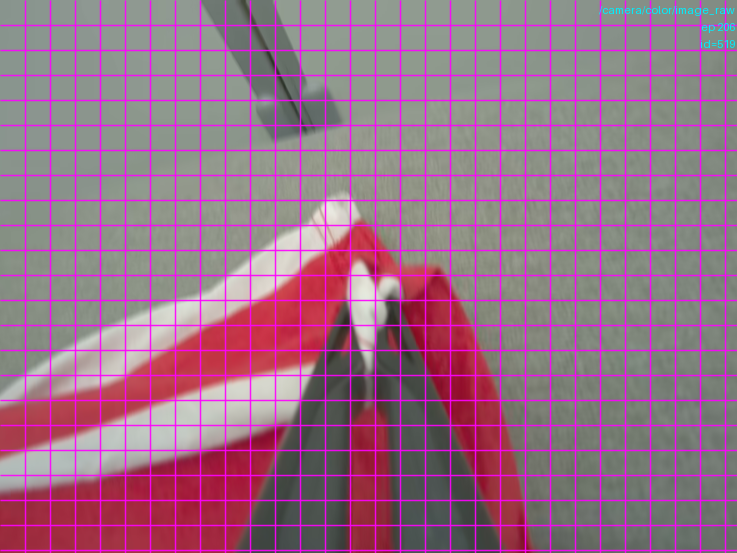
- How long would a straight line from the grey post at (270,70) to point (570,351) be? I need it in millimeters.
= 504
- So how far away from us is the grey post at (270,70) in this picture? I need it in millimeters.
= 489
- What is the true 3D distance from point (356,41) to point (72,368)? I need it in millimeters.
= 453
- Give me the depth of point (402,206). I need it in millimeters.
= 186
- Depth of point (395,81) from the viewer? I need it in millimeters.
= 498
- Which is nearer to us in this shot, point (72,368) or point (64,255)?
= point (72,368)
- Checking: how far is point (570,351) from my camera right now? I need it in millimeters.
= 135
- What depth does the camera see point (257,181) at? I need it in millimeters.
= 226
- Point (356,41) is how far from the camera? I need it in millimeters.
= 456
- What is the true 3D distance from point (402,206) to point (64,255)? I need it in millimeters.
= 215
